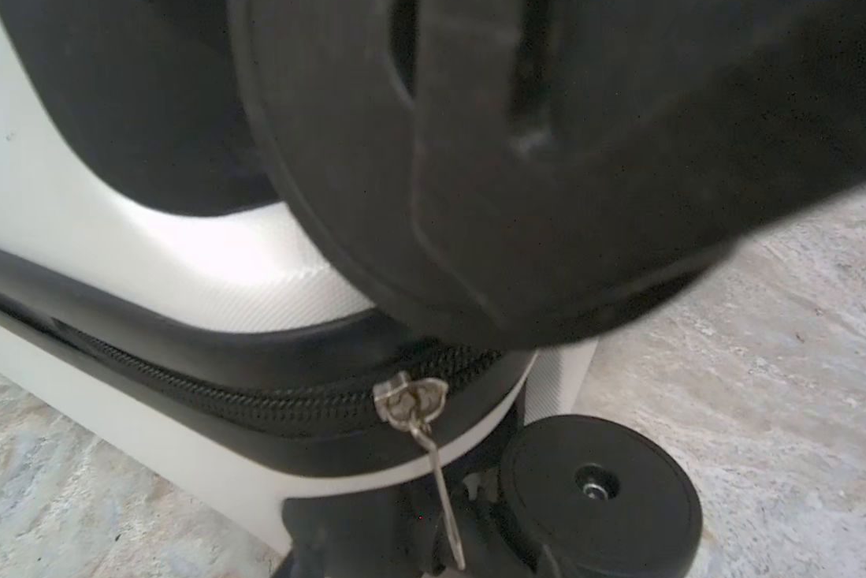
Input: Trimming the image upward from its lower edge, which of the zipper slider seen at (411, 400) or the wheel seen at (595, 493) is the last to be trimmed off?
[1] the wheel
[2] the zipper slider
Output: 2
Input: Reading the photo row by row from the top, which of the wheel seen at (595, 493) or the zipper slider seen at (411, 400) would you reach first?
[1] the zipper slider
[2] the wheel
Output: 1
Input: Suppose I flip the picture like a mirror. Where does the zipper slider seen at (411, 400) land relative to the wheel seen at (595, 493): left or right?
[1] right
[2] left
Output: 1
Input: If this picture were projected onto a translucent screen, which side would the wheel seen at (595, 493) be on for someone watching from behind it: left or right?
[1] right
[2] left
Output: 2
